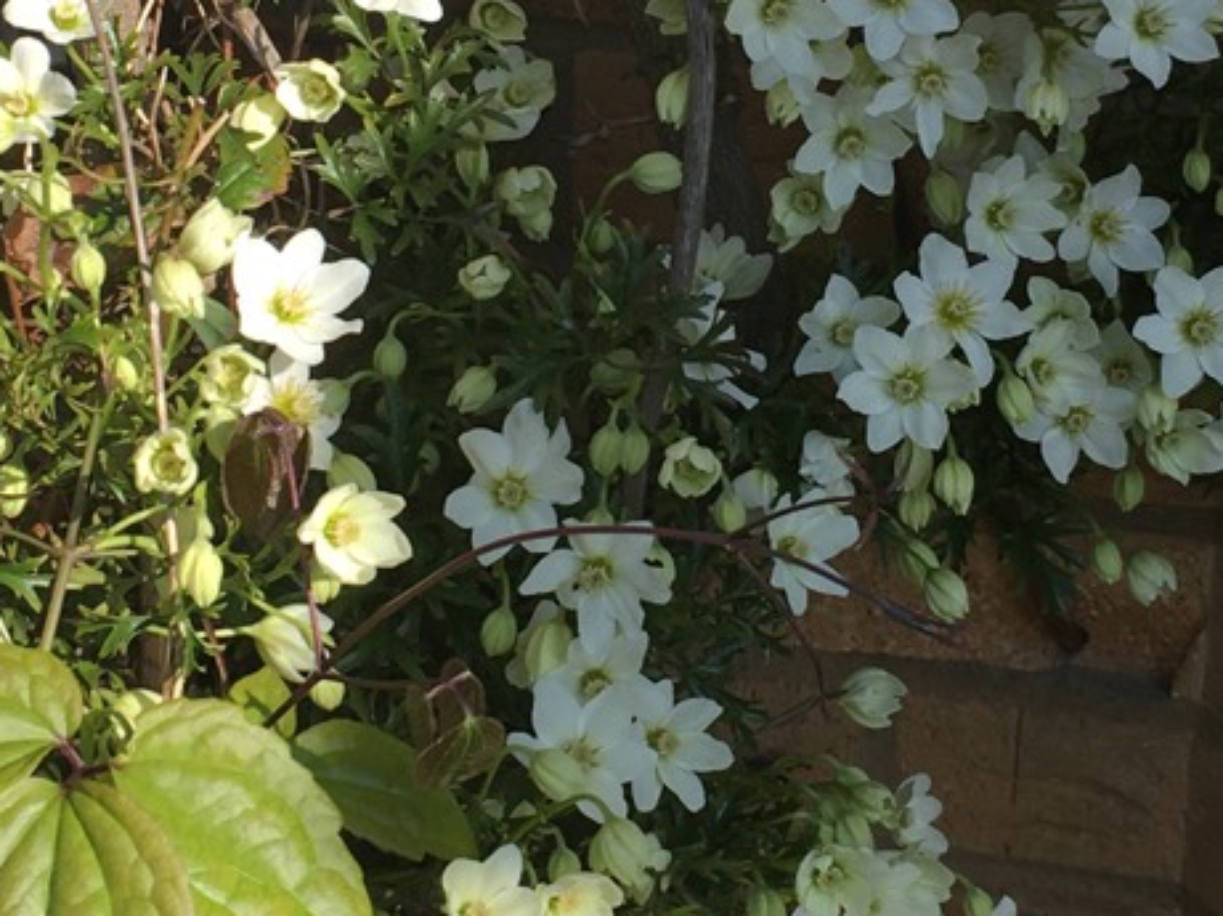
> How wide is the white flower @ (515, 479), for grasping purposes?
4.1 cm
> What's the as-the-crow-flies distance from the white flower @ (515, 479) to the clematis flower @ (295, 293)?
8.0 cm
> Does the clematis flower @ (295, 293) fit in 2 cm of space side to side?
nope
